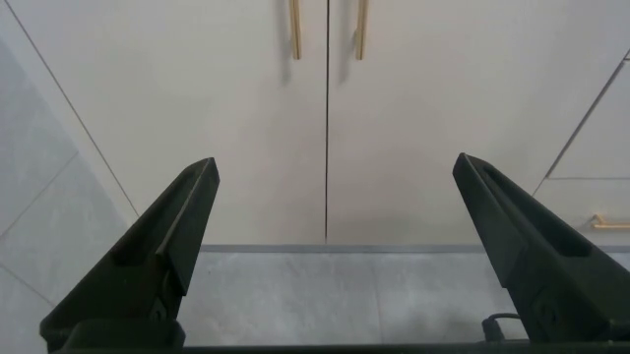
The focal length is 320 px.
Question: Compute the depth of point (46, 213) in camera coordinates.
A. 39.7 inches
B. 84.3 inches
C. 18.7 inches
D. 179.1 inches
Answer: C

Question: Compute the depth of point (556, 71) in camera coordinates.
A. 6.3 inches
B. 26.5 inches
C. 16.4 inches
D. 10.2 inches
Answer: C

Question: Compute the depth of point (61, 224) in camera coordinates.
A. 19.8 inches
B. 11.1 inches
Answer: A

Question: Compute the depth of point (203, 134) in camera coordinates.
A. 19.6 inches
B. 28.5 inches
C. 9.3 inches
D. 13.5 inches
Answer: A

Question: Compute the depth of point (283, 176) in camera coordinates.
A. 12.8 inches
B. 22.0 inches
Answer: B

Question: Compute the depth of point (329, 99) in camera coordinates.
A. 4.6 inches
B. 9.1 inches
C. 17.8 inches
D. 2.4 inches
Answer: C

